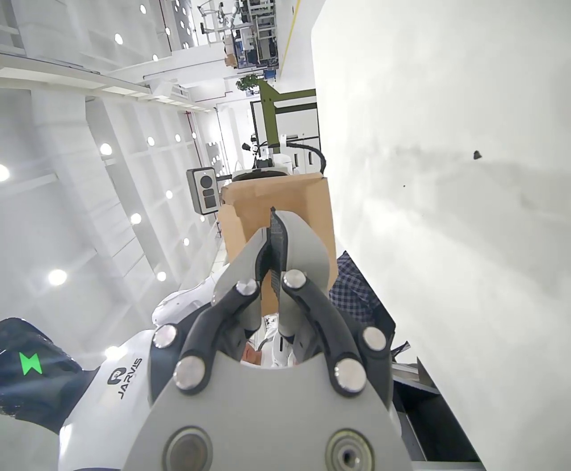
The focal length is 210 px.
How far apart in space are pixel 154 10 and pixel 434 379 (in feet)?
25.27

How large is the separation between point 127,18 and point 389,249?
6.95 m

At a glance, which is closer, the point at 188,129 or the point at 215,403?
the point at 215,403

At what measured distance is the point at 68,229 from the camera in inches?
135.25

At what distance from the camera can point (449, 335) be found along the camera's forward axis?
9.47 inches

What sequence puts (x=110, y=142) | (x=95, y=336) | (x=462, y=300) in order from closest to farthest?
(x=462, y=300)
(x=95, y=336)
(x=110, y=142)

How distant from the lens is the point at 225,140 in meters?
6.25

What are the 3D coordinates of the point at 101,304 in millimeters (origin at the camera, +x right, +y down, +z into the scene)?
(-3295, 1409, 3656)

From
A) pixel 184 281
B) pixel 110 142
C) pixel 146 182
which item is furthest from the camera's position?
pixel 184 281

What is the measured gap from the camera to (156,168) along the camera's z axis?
501.9cm

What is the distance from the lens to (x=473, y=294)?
199mm

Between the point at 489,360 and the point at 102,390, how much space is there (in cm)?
55.5

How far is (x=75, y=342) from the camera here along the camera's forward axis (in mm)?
3104

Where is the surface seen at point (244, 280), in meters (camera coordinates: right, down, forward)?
(-0.016, 0.022, 0.086)

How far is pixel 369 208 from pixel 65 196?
5077mm

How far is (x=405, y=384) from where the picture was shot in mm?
560

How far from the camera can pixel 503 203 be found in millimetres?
155

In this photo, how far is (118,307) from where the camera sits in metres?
3.87

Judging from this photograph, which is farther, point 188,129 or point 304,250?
point 188,129

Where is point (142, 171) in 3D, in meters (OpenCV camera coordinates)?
(-3.118, -1.223, 4.588)

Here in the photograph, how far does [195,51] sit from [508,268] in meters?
5.73

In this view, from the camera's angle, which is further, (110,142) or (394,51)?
(110,142)

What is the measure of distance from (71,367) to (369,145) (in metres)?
0.77
